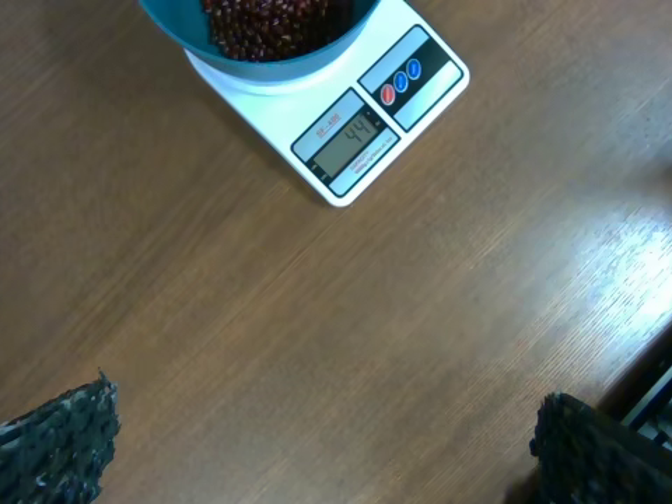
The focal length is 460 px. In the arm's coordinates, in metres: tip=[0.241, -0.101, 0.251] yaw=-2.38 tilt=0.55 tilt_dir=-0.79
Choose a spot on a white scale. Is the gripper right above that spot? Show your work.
White scale: pixel (354, 133)
Going straight down, the gripper lands at: (336, 328)
Offset right in the image ≈ 0.013 m
Offset up in the image ≈ 0.150 m
Image right, in the arm's axes = (cos(yaw), sin(yaw)) = (cos(-2.38), sin(-2.38)) = (-0.724, -0.690)
Image up, in the arm's axes = (-sin(yaw), cos(yaw)) = (0.690, -0.724)
Move = offset right × image right + offset up × image up = 0.013 × (-0.724, -0.690) + 0.150 × (0.690, -0.724) = (0.094, -0.118) m
New position = tip + move = (0.241, -0.101) + (0.094, -0.118) = (0.335, -0.219) m
Length of the move = √(0.094² + (-0.118)²) = 0.151 m
Lined up (within 0.02 m)? 0.151 ≥ 0.02, so no
